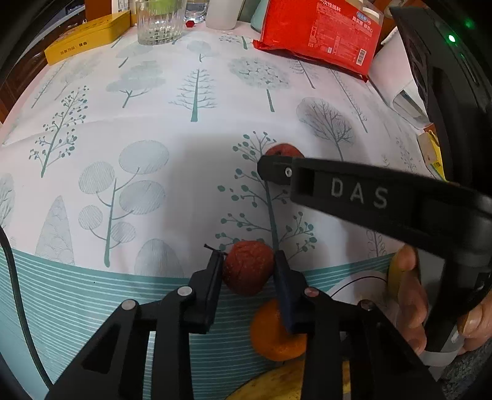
[request] Does the wrinkled dark-red fruit located at (247, 267) fit in 0.74 inches of space side to side?
[reply] no
[request] What distance separates the orange located at (276, 334) from the camera?
[reply] 3.6 inches
